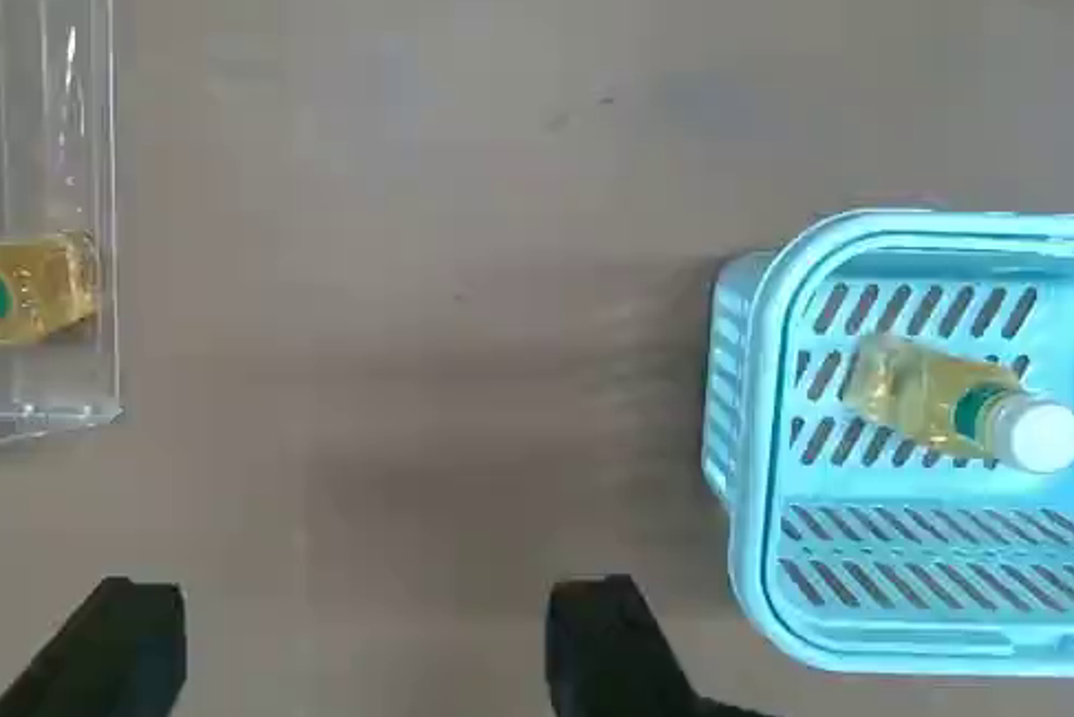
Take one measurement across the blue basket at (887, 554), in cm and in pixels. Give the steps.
True size: about 23.1 cm
Opposite edges: (914, 212), (914, 671)
Apparent size = 671 - 212 = 459 px
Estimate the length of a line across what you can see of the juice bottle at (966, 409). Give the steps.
True size: about 5.5 cm
Opposite edges: (954, 455), (979, 363)
Apparent size = sqrt((979 - 954)^2 + (455 - 363)^2) = 95 px
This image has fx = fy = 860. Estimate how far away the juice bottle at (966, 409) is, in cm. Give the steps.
Distance = focal length * true size / apparent size = 860 * 5.5 / 95 = 49.8 cm
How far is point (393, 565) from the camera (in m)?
0.615
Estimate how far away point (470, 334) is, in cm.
58.8
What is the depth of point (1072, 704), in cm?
63.2
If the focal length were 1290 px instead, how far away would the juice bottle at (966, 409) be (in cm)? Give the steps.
Distance = focal length * true size / apparent size = 1290 * 5.5 / 95 = 74.7 cm
